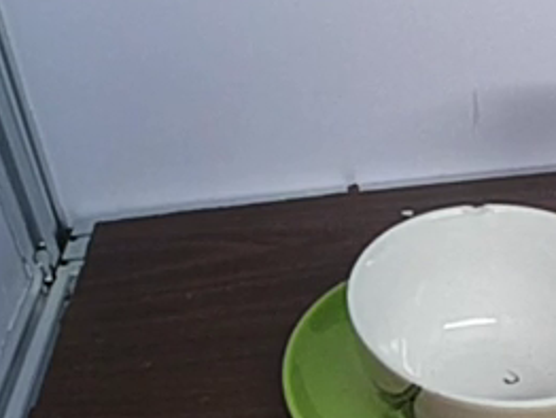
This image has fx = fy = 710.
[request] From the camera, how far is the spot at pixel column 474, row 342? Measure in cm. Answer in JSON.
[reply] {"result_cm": 30}
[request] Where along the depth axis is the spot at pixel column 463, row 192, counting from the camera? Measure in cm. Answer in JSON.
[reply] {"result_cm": 46}
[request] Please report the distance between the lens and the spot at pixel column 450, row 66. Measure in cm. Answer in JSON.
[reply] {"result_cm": 46}
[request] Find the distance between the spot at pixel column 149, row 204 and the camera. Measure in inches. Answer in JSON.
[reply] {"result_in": 20}
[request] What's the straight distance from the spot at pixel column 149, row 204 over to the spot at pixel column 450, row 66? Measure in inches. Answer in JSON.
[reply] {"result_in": 9}
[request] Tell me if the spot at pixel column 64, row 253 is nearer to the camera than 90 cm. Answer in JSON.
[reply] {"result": true}
